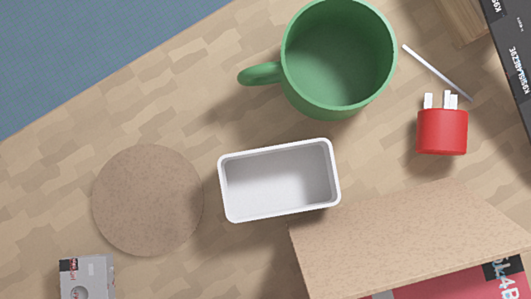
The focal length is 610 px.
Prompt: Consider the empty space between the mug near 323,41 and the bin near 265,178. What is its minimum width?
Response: Approx. 0.8 inches.

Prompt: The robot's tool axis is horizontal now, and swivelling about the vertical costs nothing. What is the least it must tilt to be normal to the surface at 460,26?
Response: Approx. 0°.

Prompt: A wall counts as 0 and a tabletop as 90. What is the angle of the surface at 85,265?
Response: Approx. 90°.

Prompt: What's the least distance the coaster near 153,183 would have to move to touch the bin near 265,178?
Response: Approx. 0.8 inches.

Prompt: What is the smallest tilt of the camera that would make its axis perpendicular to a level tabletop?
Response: Approx. 4°.

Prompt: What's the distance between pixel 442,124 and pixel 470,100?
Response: Approx. 2.1 inches.

